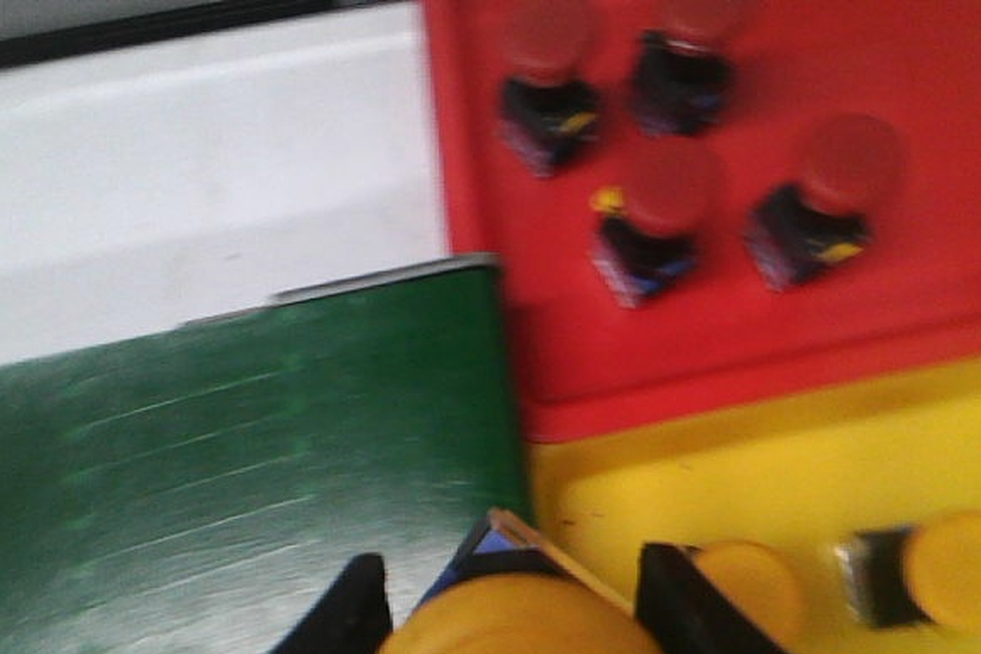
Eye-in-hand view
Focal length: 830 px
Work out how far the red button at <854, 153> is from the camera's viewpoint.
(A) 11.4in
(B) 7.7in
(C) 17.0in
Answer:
(A) 11.4in
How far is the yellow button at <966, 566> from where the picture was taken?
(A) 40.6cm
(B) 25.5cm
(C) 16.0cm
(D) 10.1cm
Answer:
(B) 25.5cm
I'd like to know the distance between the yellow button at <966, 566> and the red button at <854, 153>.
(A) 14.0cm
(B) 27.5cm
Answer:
(A) 14.0cm
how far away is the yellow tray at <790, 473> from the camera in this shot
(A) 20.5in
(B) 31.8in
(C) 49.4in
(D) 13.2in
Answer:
(D) 13.2in
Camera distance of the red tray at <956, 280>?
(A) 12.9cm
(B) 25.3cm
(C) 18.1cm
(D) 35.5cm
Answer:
(D) 35.5cm
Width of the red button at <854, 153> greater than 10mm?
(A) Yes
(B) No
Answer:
(A) Yes
